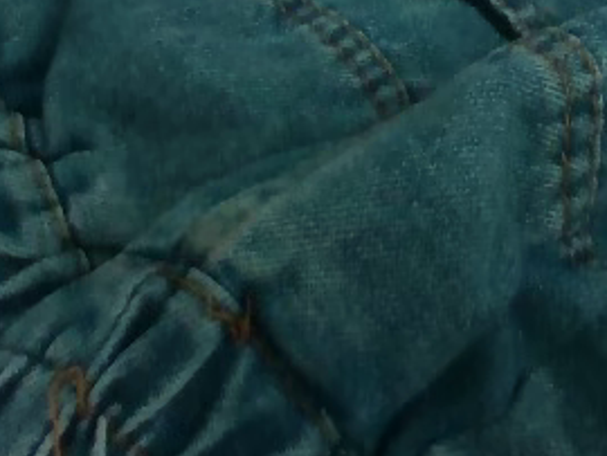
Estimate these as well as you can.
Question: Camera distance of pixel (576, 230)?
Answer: The camera is 10.8 inches from pixel (576, 230).

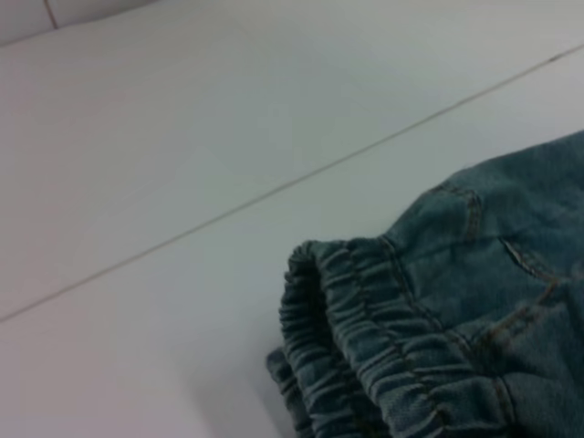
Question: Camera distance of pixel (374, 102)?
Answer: The camera is 19.4 inches from pixel (374, 102).

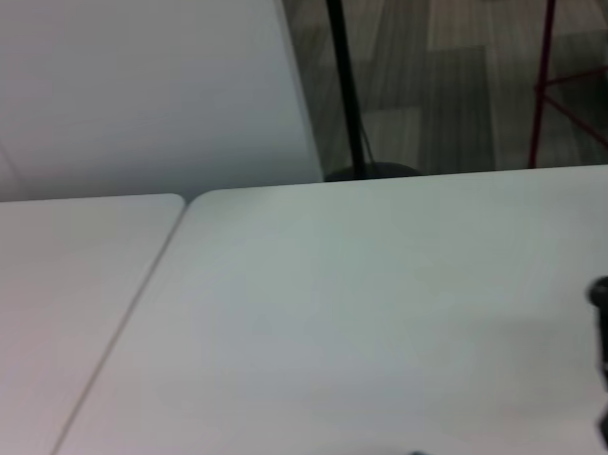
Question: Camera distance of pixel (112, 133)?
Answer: The camera is 28.2 inches from pixel (112, 133).

